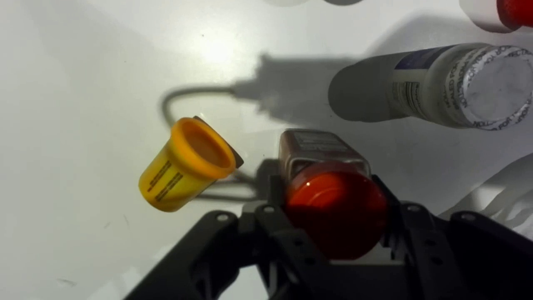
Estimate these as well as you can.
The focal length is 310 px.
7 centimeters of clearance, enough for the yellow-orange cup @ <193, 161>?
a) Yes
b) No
a

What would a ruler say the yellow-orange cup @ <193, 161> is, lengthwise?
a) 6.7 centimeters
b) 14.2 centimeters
a

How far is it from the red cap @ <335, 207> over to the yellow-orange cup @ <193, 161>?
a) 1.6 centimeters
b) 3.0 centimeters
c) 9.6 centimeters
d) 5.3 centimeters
c

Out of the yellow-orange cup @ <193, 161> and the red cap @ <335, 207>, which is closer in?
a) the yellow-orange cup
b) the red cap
b

